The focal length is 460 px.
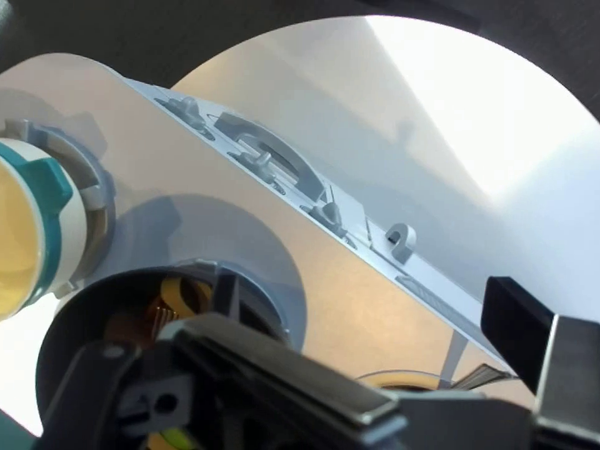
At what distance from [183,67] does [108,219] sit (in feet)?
4.30

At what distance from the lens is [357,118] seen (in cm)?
75.7

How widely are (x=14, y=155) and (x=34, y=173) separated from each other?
0.02 m

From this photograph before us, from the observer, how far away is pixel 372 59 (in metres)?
0.74

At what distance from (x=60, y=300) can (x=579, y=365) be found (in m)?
0.37

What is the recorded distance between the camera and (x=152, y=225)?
345 millimetres

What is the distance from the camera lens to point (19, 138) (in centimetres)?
31.9

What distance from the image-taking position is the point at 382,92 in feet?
2.44

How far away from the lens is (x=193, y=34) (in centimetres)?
149.4

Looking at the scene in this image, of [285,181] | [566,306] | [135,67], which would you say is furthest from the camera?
[135,67]

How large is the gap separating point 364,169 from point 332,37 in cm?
21.7

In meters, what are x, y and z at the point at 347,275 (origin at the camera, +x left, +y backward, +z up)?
(-0.034, -0.338, -0.037)

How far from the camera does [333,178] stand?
0.78 meters

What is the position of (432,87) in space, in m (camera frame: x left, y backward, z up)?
(-0.209, -0.736, 0.216)

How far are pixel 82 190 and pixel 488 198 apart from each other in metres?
0.64

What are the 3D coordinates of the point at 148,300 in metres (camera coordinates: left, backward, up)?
(0.102, -0.302, -0.051)

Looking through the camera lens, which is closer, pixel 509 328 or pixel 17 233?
pixel 509 328

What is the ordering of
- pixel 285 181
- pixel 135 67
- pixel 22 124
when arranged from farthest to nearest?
pixel 135 67, pixel 285 181, pixel 22 124

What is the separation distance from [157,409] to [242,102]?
713mm

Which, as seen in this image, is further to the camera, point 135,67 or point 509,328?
point 135,67

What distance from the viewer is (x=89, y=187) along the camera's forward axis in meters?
0.32

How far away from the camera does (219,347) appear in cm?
10.2

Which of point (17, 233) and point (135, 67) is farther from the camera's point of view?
point (135, 67)
